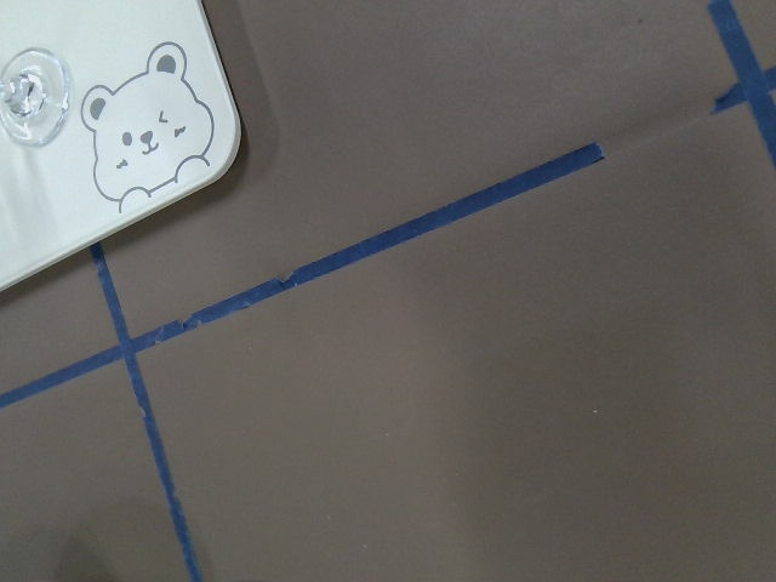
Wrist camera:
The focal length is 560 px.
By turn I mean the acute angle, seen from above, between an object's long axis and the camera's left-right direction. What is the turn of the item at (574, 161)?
20 deg
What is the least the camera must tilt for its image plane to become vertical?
71 deg
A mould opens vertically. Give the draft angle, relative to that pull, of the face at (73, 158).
89 deg
